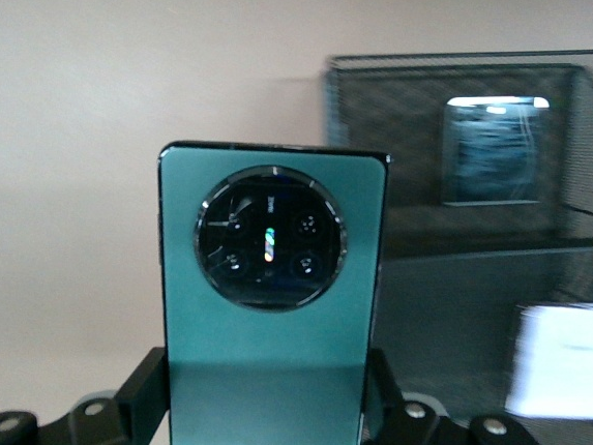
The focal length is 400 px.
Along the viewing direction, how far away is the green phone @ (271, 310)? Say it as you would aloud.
Thirteen centimetres.
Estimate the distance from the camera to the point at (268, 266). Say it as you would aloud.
Thirteen centimetres.
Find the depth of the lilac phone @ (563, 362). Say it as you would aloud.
Twenty-eight centimetres.
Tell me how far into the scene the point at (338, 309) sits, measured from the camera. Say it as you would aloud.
Thirteen centimetres.
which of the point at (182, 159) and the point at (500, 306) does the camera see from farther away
The point at (500, 306).
